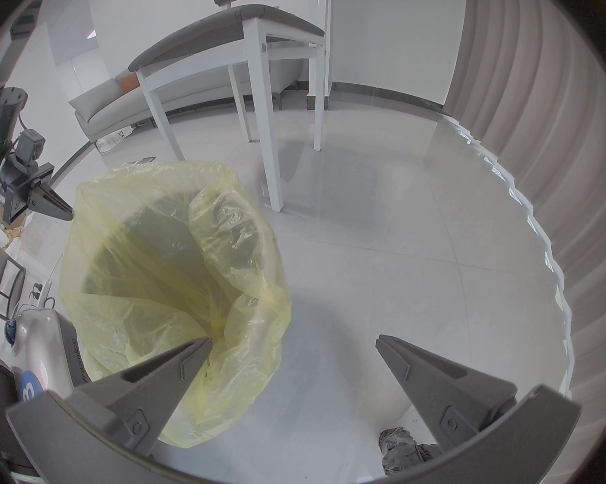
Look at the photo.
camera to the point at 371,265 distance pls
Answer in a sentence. The z-distance from the camera to the point at 371,265 is 38.8 centimeters.
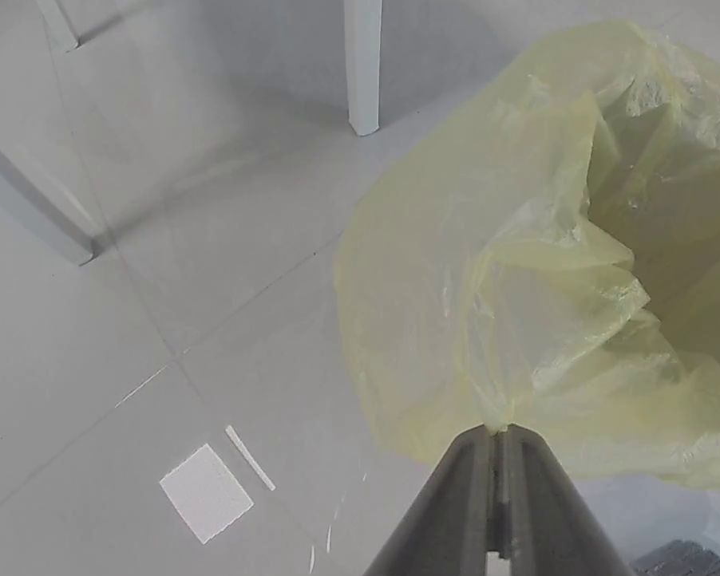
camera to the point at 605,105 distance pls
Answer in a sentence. The z-distance from the camera to the point at 605,105 is 16.3 centimeters.
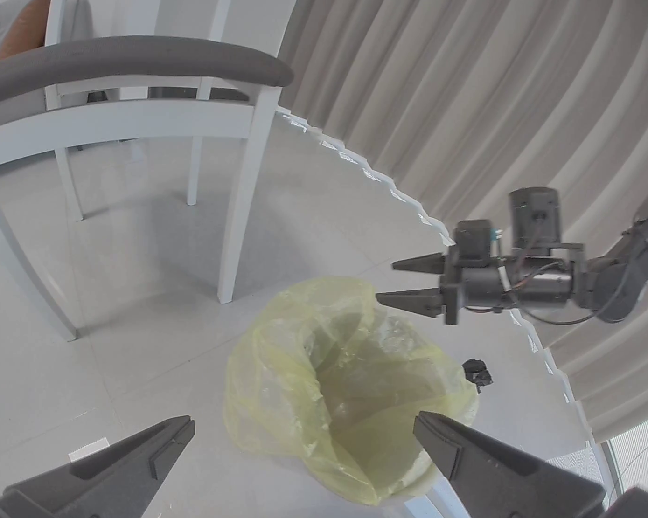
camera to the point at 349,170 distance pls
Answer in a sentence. The z-distance from the camera to the point at 349,170 is 139.2 centimeters.
